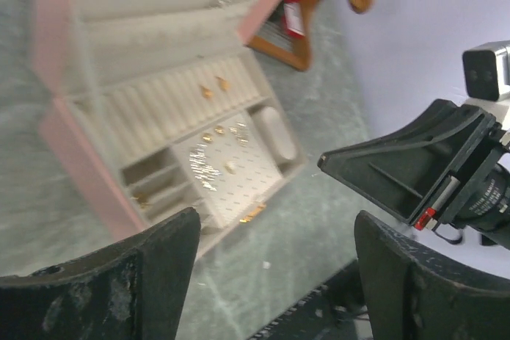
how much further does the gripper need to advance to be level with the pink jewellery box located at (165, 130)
14.6 centimeters
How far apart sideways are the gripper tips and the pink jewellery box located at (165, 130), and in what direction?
left: 11.4 centimeters
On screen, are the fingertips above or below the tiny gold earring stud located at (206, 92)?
below
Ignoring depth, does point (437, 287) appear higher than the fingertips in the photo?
no
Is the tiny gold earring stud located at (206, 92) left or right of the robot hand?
left
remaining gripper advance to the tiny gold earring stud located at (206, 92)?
21.1 centimeters
